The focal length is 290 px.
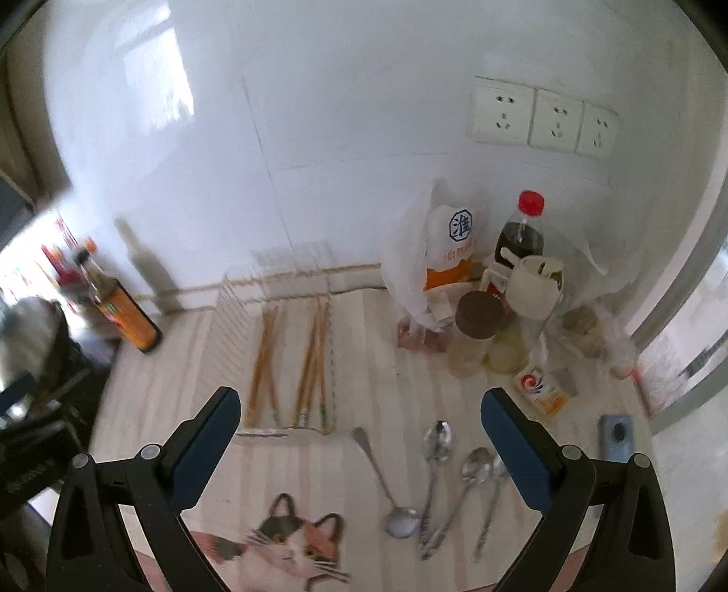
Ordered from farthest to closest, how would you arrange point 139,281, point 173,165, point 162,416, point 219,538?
point 139,281 → point 162,416 → point 173,165 → point 219,538

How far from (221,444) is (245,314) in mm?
416

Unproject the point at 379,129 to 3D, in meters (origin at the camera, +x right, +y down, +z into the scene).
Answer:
(0.018, -0.193, 0.300)

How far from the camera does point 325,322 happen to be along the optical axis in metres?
0.44

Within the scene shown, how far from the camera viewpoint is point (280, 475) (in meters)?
0.29

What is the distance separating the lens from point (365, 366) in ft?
1.28

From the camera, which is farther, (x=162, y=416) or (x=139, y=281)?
(x=139, y=281)

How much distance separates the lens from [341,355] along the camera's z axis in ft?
1.33

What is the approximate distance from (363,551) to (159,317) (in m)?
0.54

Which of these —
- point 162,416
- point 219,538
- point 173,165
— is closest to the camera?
point 219,538

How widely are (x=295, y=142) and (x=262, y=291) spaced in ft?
0.85

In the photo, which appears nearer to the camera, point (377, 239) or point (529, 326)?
point (529, 326)

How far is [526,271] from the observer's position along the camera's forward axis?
10.58 inches

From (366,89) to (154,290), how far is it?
1.659 ft

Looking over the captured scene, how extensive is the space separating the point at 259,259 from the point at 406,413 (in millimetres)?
313

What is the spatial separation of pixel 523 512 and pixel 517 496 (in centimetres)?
2.4

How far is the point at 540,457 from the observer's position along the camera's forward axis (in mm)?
60

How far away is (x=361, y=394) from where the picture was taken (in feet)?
1.19

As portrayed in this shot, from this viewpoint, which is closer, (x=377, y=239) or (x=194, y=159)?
(x=194, y=159)

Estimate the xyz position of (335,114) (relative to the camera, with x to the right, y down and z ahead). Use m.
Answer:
(-0.031, -0.205, 0.283)

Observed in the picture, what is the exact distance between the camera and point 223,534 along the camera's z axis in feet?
0.78

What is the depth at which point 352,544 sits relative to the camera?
0.773 ft

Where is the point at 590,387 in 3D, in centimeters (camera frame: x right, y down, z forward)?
(33.8, 13.2, 32.1)
